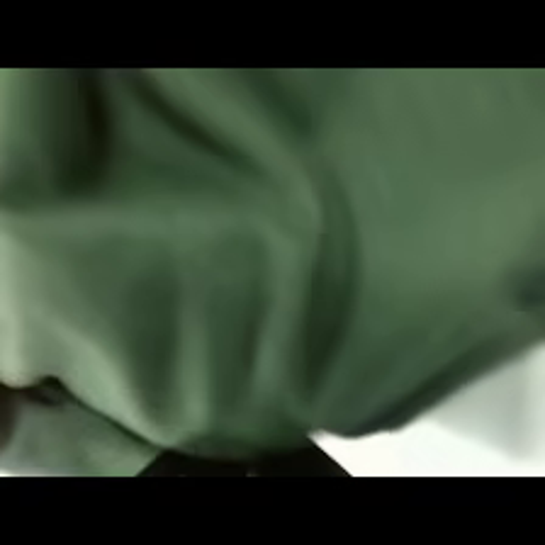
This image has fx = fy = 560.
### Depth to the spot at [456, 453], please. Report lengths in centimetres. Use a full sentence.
Along the camera's viewing axis, the spot at [456, 453] is 14.3 centimetres out.

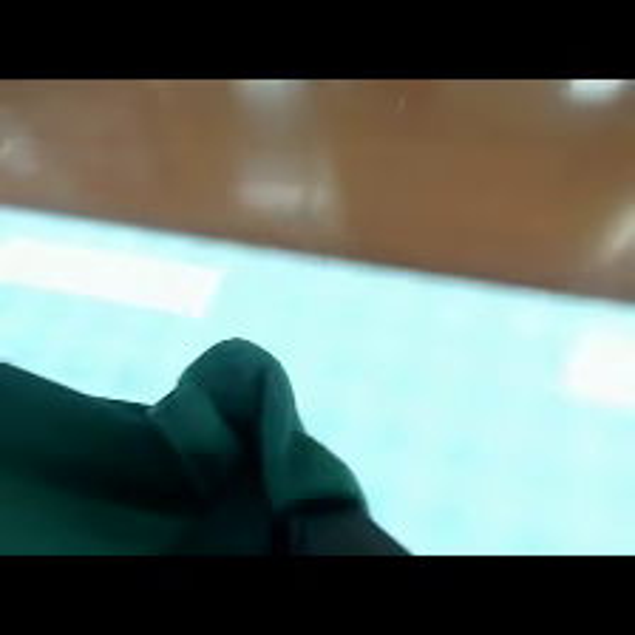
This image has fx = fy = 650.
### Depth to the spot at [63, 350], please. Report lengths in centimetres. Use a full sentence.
Along the camera's viewing axis, the spot at [63, 350] is 77.2 centimetres out.

